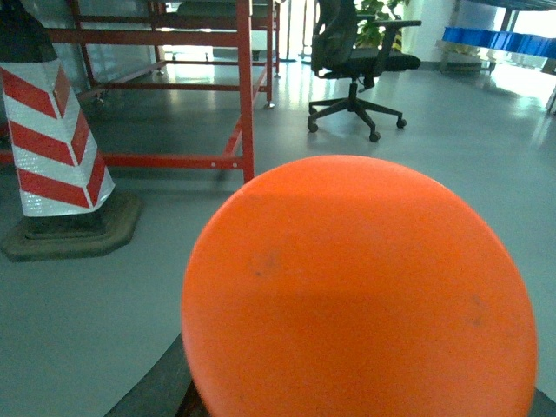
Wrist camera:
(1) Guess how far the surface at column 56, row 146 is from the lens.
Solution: 37.7 in
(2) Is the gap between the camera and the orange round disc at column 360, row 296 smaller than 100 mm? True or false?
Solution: true
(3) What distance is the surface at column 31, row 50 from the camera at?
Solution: 34.1 in
